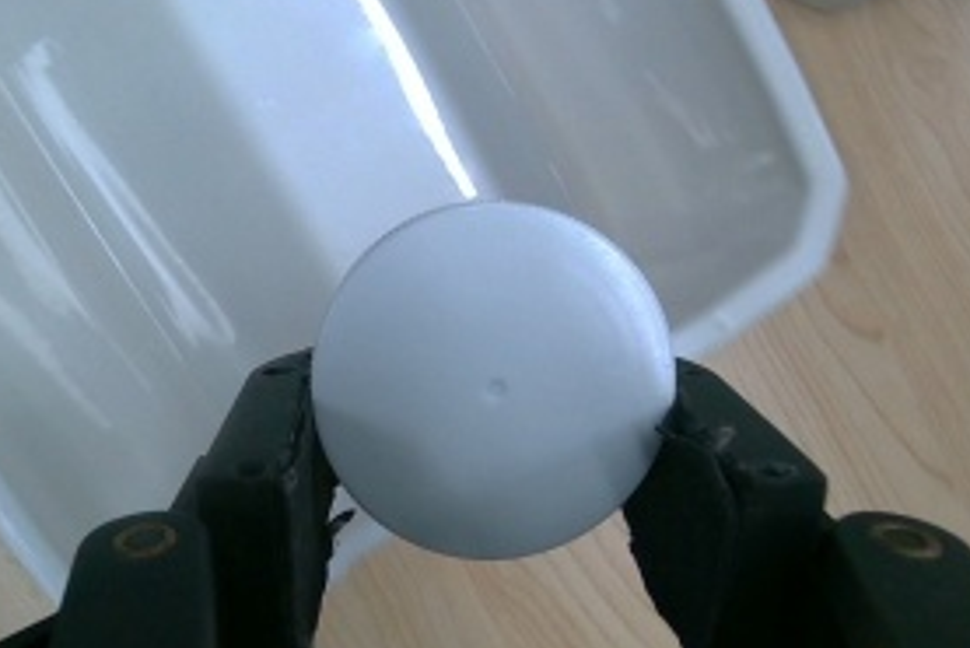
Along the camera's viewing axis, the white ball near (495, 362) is 8.7 cm out.
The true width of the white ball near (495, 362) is 4.2 cm.
